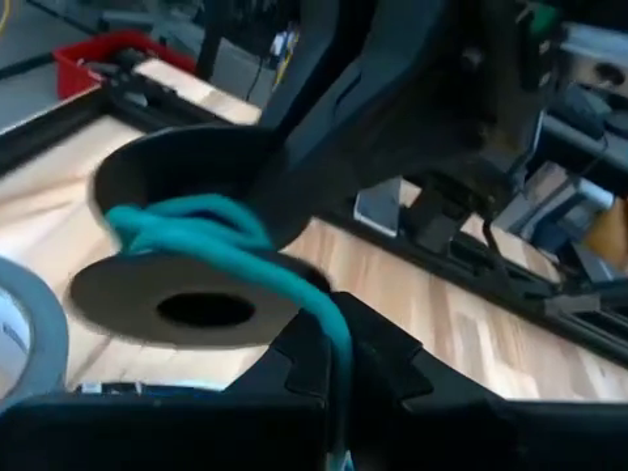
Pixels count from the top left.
Estimate the distance between the camera and the spot at (548,356).
a. 97 millimeters
b. 209 millimeters
c. 450 millimeters
c.
please estimate depth for the spot at (444,289)
a. 682 millimeters
b. 457 millimeters
b.
Which lies at the greater depth: the spot at (427,232) or the spot at (578,141)?
a. the spot at (578,141)
b. the spot at (427,232)
a.
distance camera the spot at (165,261)
a. 181 millimeters
b. 564 millimeters
c. 320 millimeters
d. 103 millimeters
d.
Okay, the spot at (131,165) versus the spot at (83,107): which one's closer to the camera?
a. the spot at (131,165)
b. the spot at (83,107)
a.
